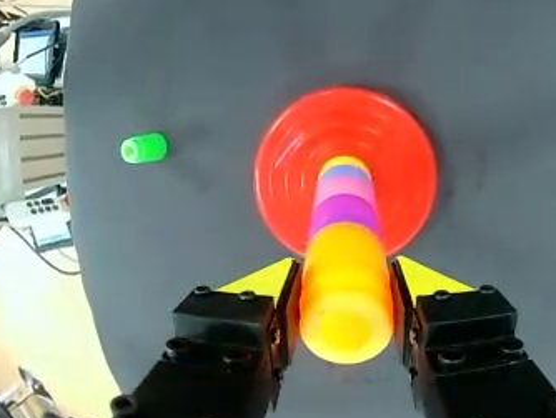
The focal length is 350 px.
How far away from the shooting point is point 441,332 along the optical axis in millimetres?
75

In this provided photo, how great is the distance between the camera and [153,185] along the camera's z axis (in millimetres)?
381

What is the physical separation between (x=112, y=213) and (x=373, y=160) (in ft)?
1.033

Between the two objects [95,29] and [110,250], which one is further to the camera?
[110,250]

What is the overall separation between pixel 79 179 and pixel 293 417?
1.349ft

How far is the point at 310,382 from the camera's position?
0.402 meters

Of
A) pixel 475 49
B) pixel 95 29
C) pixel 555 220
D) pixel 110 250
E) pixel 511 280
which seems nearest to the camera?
pixel 475 49

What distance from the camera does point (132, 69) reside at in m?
0.356

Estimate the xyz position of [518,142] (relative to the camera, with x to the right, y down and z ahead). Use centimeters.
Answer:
(23.4, -5.8, 28.3)

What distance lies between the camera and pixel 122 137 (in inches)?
14.88

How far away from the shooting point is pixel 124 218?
1.320 ft

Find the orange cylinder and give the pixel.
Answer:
(343, 310)

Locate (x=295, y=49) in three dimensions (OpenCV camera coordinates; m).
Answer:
(0.013, -0.151, 0.312)

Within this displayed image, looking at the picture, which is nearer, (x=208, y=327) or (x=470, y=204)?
(x=208, y=327)

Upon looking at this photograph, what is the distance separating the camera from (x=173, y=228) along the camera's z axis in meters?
0.388

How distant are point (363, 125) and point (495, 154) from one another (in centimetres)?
13.7

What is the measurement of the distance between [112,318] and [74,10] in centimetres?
41.3

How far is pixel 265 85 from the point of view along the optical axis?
32.7cm
